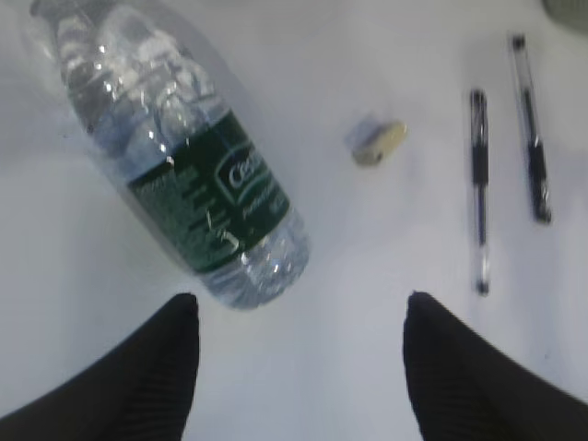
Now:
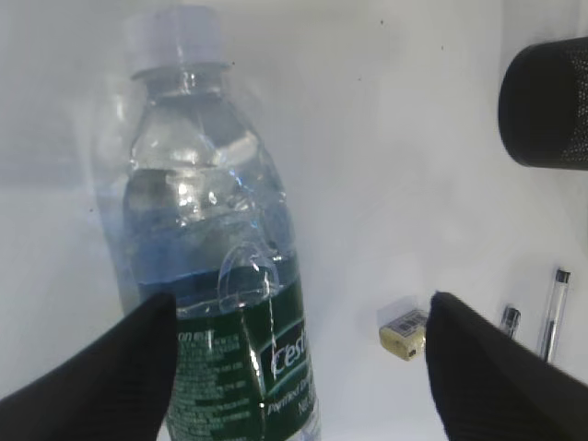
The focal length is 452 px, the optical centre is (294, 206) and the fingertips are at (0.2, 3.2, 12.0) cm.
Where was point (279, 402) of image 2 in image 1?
[250, 207]
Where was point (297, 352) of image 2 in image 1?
[250, 167]
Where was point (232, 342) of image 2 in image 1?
[191, 172]
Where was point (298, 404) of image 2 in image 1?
[269, 206]
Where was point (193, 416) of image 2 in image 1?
[193, 239]
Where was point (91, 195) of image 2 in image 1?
[60, 124]
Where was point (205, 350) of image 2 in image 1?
[175, 186]
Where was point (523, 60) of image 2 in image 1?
out of view
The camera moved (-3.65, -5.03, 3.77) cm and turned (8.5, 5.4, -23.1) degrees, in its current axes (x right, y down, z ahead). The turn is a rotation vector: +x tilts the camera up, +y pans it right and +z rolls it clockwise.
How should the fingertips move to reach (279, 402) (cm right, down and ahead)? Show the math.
Match in image 1: (250, 207)
Lens distortion: small
With the camera's turn undone = (250, 207) rotated by (-8.5, -5.4, 23.1) degrees = (197, 247)
Shift in y = 247 - 402 = -155 px
Pixels from centre = 247 - 206 = 41 px
Depth = (focal length × move down - pixels from centre × move ahead) / shift = (452 × (-5.03) - 41 × 3.77) / (-155) = (-2273.56 - 154.57) / (-155) = -2428.13 / (-155) = 15.7 cm
Right of the camera = (x - centre x) × depth / focal length = (279 - 294) × 15.7 / 452 = -0.5 cm
Down from the camera = (y - centre y) × depth / focal length = (402 - 206) × 15.7 / 452 = 6.8 cm
From the fingertips = (right, down, depth) - fingertips = (-0.5, 6.8, 15.7) - (0.2, 3.2, 12.0) = (-0.7, 3.6, 3.7) cm
If I closed now, would that point be between the fingertips? no
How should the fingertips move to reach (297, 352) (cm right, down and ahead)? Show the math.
Match in image 1: (250, 167)
Lens distortion: small
With the camera's turn undone = (250, 167) rotated by (-8.5, -5.4, 23.1) degrees = (214, 210)
Shift in y = 210 - 352 = -142 px
Pixels from centre = 210 - 206 = 4 px
Depth = (focal length × move down - pixels from centre × move ahead) / shift = (452 × (-5.03) - 4 × 3.77) / (-142) = (-2273.56 - 15.08) / (-142) = -2288.64 / (-142) = 16.1 cm
Right of the camera = (x - centre x) × depth / focal length = (297 - 294) × 16.1 / 452 = 0.1 cm
Down from the camera = (y - centre y) × depth / focal length = (352 - 206) × 16.1 / 452 = 5.2 cm
From the fingertips = (right, down, depth) - fingertips = (0.1, 5.2, 16.1) - (0.2, 3.2, 12.0) = (-0.1, 2.0, 4.1) cm
If I closed now, would that point be between the fingertips? no
